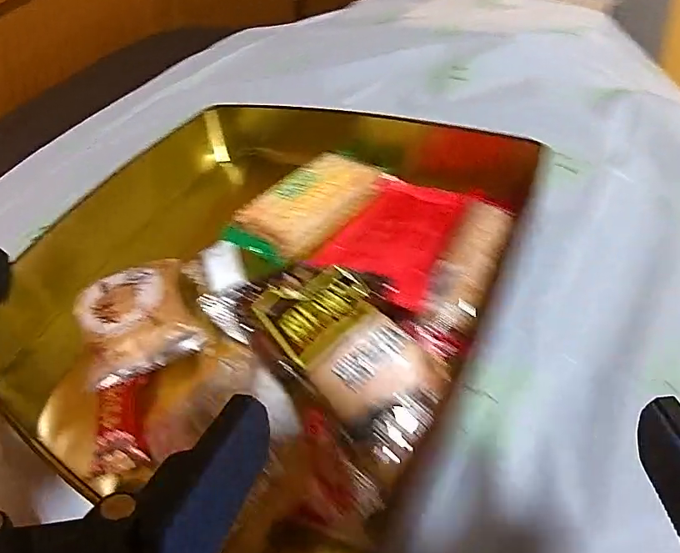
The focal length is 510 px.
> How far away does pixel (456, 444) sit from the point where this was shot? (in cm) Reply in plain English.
The depth of pixel (456, 444) is 20.6 cm.
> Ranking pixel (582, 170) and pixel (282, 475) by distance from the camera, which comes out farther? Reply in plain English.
Of the two, pixel (582, 170) and pixel (282, 475), the farther is pixel (582, 170).
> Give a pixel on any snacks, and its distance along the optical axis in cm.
(323, 324), 20.0 cm
